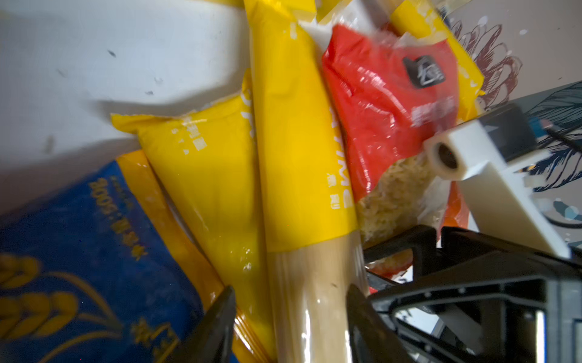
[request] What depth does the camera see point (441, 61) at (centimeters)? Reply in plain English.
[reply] The distance from the camera to point (441, 61) is 17.7 centimeters.
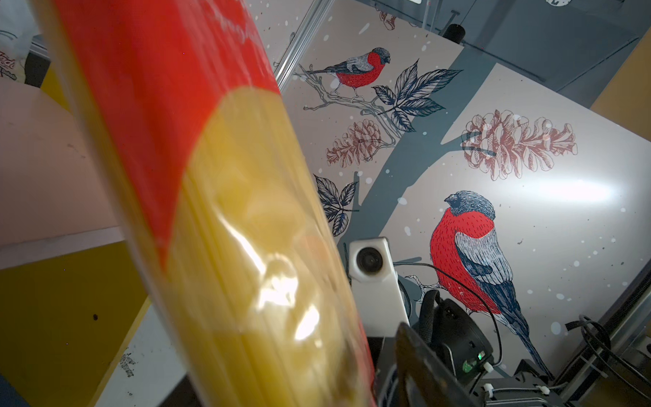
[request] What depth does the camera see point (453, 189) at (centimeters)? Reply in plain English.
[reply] The distance from the camera to point (453, 189) is 64.8 centimeters.
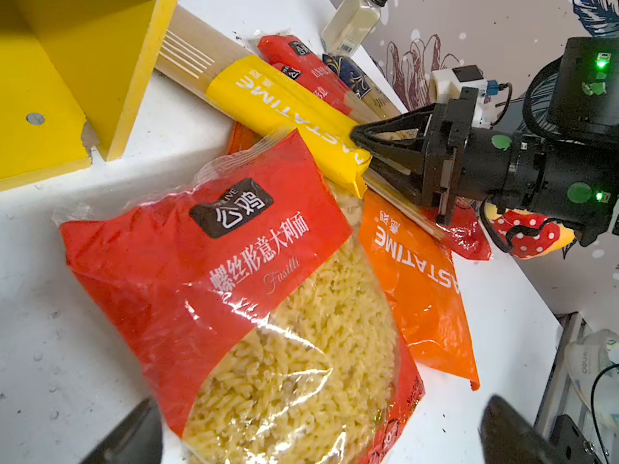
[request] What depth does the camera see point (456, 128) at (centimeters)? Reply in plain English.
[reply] The distance from the camera to point (456, 128) is 27.2 centimeters.
